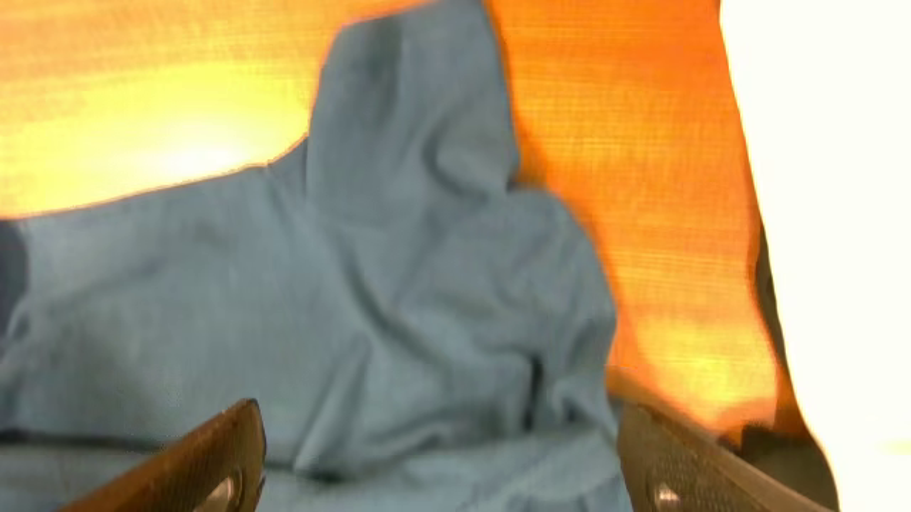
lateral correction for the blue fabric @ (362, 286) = Left
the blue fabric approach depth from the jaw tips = 215 mm
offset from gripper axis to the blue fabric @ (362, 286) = 64 mm to the left / 85 mm down
